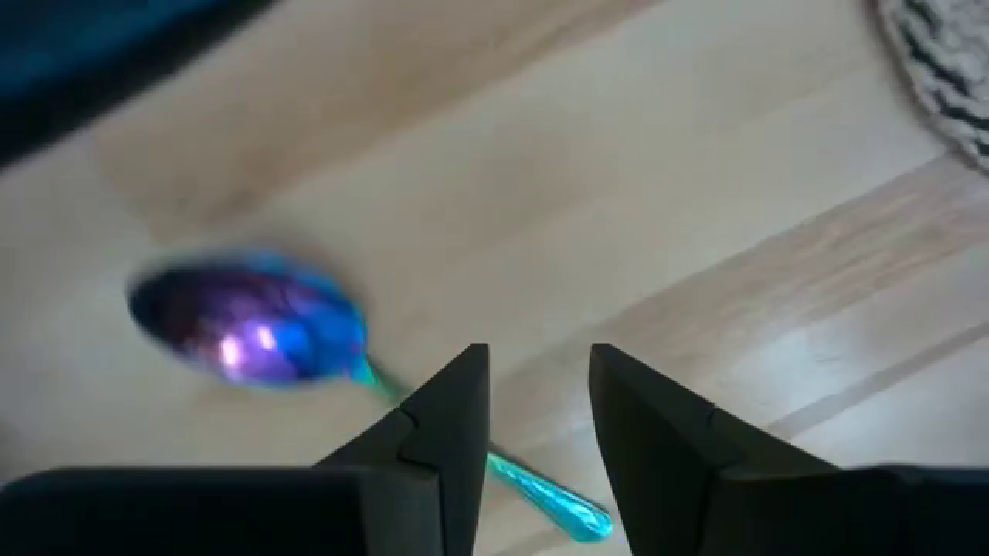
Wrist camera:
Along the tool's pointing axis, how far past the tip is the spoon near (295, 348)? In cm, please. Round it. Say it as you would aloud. three centimetres
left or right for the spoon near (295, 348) left
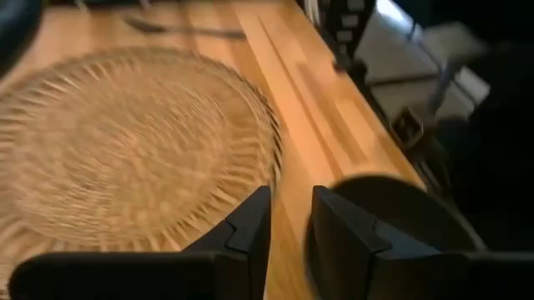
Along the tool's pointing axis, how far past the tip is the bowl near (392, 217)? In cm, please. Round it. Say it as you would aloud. sixteen centimetres
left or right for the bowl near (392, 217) right
